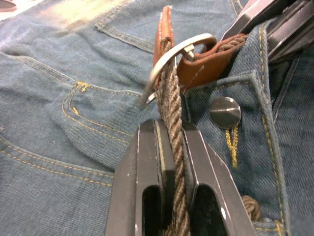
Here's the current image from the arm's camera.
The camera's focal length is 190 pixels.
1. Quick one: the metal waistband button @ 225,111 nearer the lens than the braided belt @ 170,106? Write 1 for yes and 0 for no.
0
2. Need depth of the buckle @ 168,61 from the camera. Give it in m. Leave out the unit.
0.08
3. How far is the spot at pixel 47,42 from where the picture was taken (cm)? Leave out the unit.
21
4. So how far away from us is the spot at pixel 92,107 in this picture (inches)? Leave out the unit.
5
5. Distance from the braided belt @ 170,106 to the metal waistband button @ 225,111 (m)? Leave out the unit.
0.03
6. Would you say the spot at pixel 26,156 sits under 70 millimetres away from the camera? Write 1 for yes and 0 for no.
0
